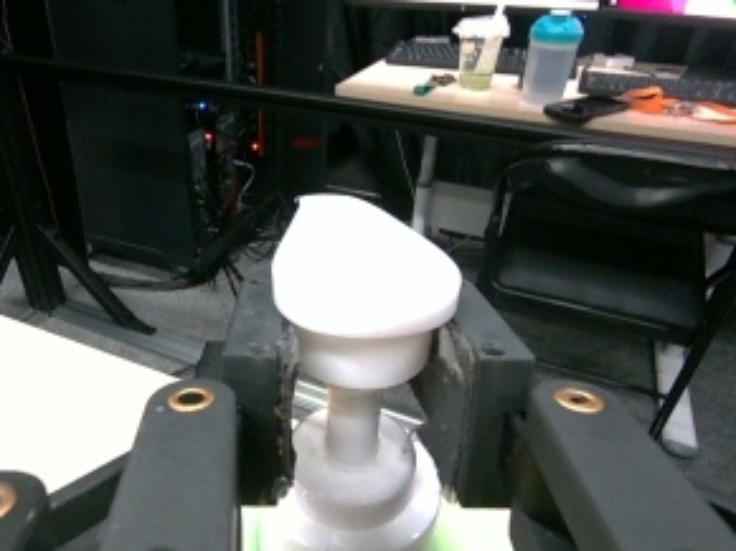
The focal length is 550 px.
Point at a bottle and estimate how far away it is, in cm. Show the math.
Position in the image: (557, 31)
Edges: (529, 54), (572, 60)
Apparent size = √((572 - 529)² + (60 - 54)²) = 43 px
Real size ≈ 7.4 cm
Distance = focal length · real size / apparent size = 550 · 7.4 / 43 = 94.7 cm
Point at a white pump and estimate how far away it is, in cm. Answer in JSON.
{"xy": [366, 285], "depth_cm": 8.5}
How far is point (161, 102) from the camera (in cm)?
153.7
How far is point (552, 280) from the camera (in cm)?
110.8
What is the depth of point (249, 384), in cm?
7.6
